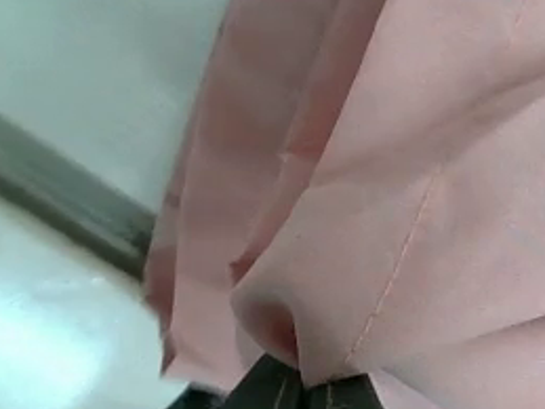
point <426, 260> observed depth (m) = 0.191
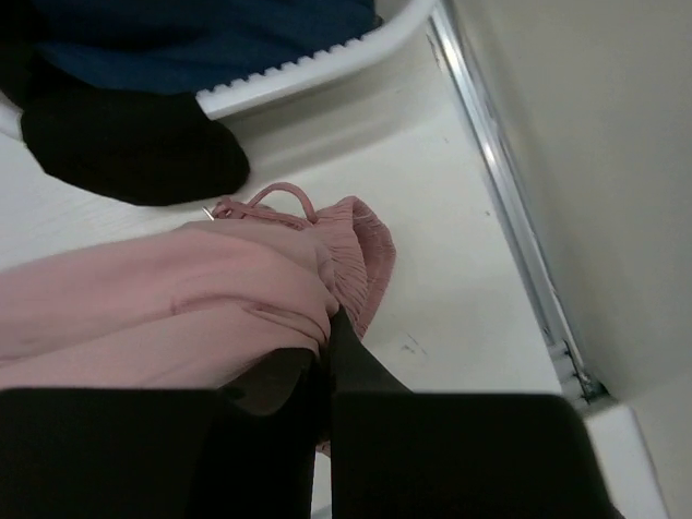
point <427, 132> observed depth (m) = 0.445
